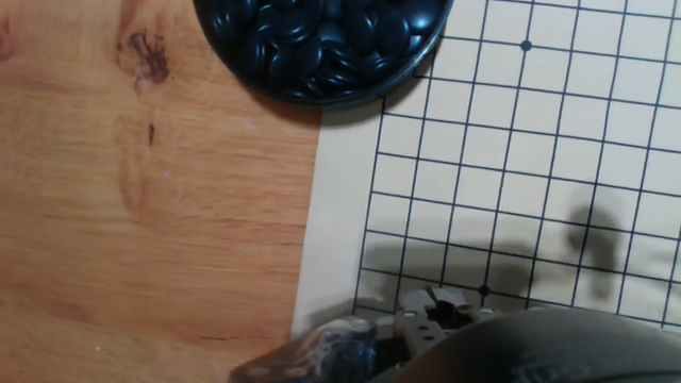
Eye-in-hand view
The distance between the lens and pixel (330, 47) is 9.1 inches.
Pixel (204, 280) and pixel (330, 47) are 6.1 inches apart.
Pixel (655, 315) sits 9.7 inches from the camera.
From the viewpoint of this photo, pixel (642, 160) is 9.6 inches away.
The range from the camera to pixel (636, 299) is 9.7 inches.
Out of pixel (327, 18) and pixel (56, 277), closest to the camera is pixel (327, 18).
